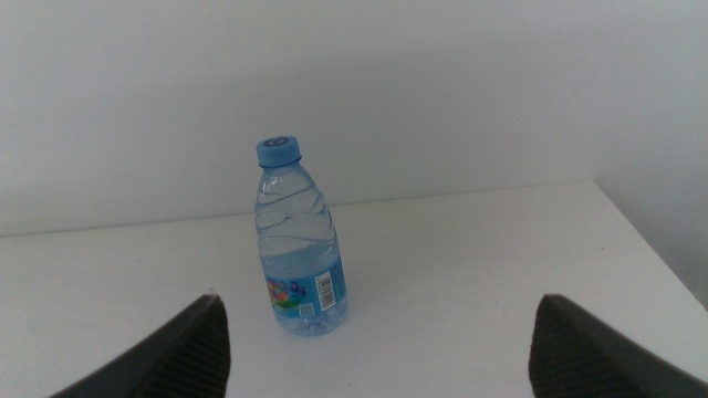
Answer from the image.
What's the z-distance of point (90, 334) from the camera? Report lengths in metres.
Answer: about 0.453 m
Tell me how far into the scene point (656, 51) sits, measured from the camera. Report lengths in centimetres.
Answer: about 54.6 cm
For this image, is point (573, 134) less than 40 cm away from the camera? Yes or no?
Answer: no
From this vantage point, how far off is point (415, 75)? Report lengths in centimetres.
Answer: about 58.3 cm
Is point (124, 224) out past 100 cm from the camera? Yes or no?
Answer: no
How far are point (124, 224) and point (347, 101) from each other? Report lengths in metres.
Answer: about 0.370 m
